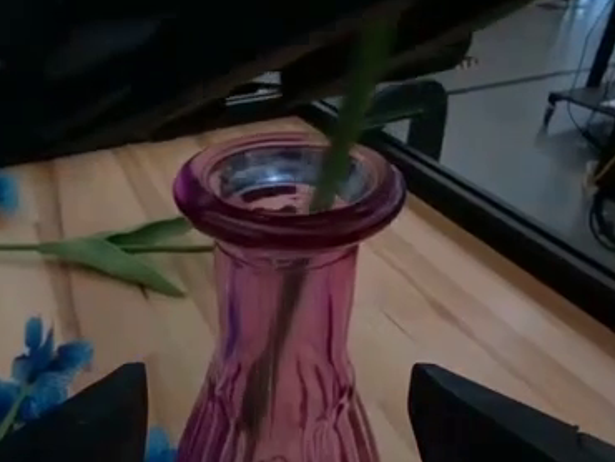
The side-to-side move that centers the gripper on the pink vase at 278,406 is 3 mm to the left.
